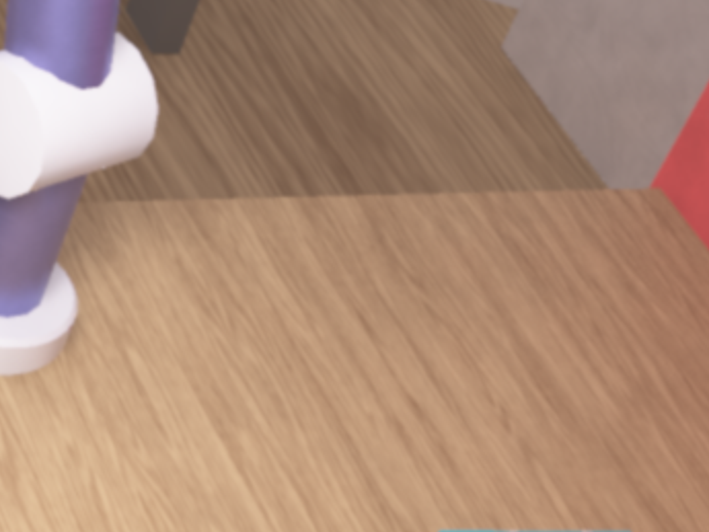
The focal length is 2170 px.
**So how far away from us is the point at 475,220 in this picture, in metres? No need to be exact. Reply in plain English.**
Estimated at 1.9 metres.

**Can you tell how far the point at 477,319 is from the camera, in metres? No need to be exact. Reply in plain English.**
Somewhere near 1.8 metres.

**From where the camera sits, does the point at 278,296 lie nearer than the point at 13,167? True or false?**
False.

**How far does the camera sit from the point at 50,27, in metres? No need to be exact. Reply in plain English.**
The point at 50,27 sits about 1.4 metres away.

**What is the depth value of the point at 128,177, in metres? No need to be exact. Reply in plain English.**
Somewhere near 2.9 metres.

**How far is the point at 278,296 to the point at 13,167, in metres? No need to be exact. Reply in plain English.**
About 0.4 metres, straight-line.

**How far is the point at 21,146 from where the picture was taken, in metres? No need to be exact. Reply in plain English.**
About 1.4 metres from the camera.

